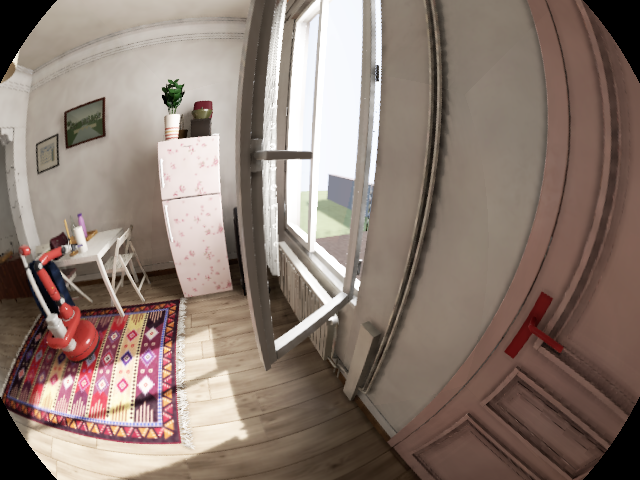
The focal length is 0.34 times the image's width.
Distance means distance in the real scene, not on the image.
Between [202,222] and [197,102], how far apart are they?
127.2 centimetres

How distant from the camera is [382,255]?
32.96 inches

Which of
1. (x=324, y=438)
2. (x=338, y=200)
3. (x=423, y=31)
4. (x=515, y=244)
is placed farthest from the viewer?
(x=338, y=200)

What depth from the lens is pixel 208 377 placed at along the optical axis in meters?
1.19

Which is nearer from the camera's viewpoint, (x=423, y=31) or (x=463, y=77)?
(x=463, y=77)

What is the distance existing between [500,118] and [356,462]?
1617mm

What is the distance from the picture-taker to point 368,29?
21.45 inches

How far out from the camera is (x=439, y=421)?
54.3cm

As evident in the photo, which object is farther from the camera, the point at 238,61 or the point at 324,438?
the point at 238,61

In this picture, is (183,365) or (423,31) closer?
(423,31)

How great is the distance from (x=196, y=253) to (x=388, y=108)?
1.94 metres

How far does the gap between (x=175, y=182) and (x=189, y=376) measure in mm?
1564

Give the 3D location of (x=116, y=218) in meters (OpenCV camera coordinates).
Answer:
(-2.466, -0.260, 1.760)

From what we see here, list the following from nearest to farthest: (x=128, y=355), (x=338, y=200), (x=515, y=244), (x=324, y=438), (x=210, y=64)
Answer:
1. (x=515, y=244)
2. (x=324, y=438)
3. (x=128, y=355)
4. (x=210, y=64)
5. (x=338, y=200)

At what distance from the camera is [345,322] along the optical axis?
1182 millimetres

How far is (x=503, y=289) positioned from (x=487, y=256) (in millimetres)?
100

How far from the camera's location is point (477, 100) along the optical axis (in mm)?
369

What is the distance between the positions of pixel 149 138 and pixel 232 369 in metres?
2.47

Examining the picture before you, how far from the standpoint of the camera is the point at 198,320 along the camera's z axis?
5.593 feet

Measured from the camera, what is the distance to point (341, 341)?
125.8 centimetres

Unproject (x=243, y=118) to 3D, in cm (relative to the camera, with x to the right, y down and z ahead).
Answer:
(-14.7, -23.4, 35.0)

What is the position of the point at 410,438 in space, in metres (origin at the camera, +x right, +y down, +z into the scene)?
(0.454, 0.996, 0.677)

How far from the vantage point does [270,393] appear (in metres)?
1.17
